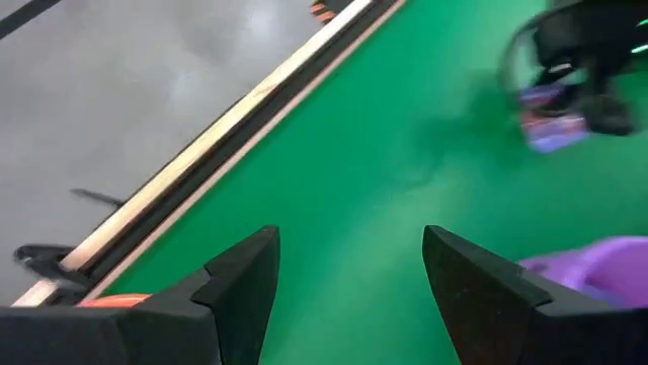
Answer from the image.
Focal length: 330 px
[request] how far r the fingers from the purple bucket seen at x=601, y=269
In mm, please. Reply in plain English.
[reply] Around 365 mm to the purple bucket seen at x=601, y=269.
